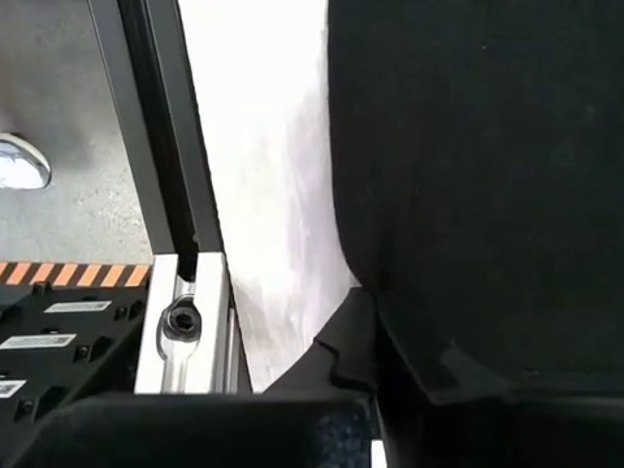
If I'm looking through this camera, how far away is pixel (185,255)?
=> It's 4.2 inches away.
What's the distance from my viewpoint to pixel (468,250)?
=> Somewhere near 4.5 inches.
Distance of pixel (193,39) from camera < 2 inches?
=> no
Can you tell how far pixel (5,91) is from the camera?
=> Around 32.6 inches.
